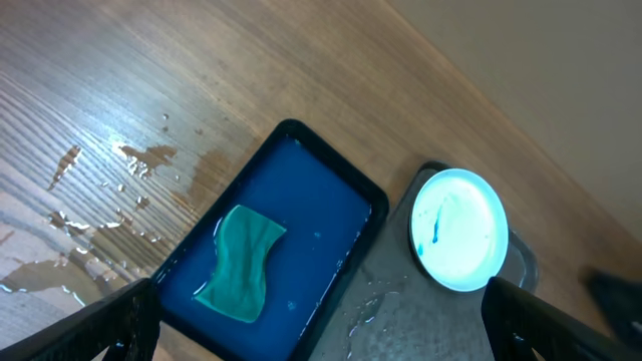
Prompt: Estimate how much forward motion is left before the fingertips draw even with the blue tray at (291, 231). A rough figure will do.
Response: 27 cm

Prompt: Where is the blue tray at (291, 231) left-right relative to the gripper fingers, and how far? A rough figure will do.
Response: Left 4 cm

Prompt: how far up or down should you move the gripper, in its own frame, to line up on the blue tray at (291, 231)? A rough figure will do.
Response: Down 17 cm

